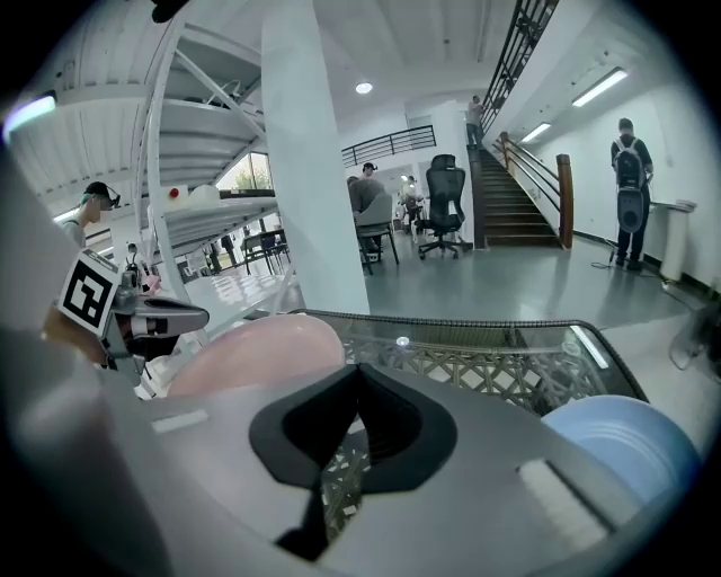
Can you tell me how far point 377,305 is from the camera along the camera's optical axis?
1.203 meters

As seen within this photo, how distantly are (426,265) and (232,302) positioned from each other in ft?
5.681

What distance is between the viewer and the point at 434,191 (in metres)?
1.634

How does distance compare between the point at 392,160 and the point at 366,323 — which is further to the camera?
the point at 392,160

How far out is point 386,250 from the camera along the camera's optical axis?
2723mm

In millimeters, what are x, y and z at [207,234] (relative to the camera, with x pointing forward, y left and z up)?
(965, 1121, 337)

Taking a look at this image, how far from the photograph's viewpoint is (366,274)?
1.855 m

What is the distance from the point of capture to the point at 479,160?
1.616 metres

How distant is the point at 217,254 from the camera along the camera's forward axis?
14.170ft

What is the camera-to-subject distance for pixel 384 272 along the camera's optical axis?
182.0cm

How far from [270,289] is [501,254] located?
234.2 cm

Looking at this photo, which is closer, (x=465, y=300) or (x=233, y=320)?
(x=233, y=320)

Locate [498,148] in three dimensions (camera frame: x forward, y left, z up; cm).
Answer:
(296.9, -353.1, 343.4)

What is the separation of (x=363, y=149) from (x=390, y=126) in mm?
1335

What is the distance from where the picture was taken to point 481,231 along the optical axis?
6.306 feet

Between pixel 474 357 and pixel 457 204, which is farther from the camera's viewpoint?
pixel 457 204

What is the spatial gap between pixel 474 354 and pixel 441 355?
48 mm
